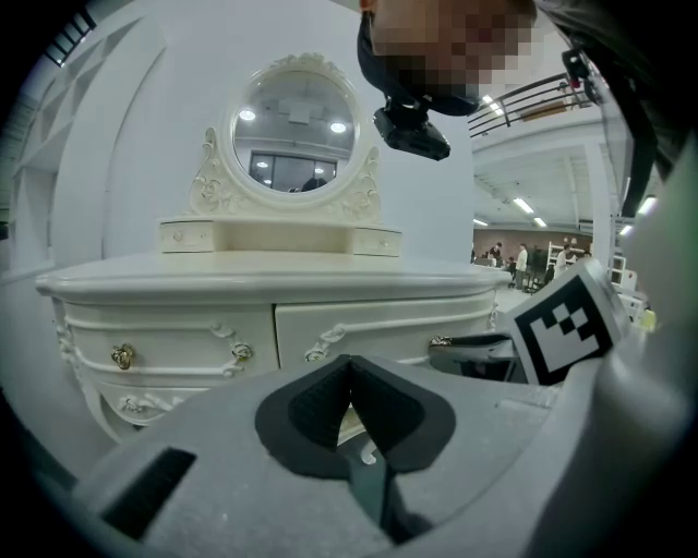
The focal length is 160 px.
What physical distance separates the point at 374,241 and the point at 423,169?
1.679ft

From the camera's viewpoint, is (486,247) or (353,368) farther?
(486,247)

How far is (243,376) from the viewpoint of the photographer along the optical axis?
0.166 metres

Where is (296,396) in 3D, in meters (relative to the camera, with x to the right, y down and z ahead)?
(-0.024, 0.052, 0.060)

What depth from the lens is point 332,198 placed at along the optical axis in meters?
0.525

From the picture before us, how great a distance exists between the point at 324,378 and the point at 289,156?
0.665 metres

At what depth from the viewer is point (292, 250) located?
495 millimetres

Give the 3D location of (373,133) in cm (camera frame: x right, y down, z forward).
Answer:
(9.1, -57.2, 53.5)

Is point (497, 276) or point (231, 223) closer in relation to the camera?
point (497, 276)

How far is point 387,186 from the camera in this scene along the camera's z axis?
1.979 feet

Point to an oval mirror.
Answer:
[295, 131]

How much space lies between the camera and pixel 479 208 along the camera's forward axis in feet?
12.736

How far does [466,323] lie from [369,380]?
9.62 inches

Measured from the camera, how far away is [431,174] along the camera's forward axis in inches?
26.71

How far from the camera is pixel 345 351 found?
19.7 cm

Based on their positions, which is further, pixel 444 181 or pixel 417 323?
pixel 444 181

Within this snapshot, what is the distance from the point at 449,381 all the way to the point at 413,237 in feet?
2.306

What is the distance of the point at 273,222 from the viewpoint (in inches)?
15.62
